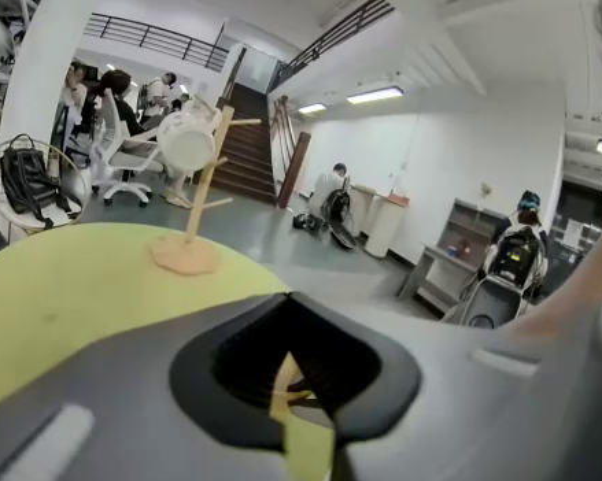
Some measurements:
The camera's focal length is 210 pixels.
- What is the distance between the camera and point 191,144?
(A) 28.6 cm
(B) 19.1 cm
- (A) 28.6 cm
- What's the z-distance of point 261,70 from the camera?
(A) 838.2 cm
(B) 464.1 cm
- (B) 464.1 cm
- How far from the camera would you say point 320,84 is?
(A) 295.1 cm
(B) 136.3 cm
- (A) 295.1 cm
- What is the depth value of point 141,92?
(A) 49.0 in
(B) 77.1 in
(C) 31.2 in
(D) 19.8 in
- (B) 77.1 in
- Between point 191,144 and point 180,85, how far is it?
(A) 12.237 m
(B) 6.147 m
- (B) 6.147 m
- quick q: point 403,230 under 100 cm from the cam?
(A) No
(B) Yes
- (A) No
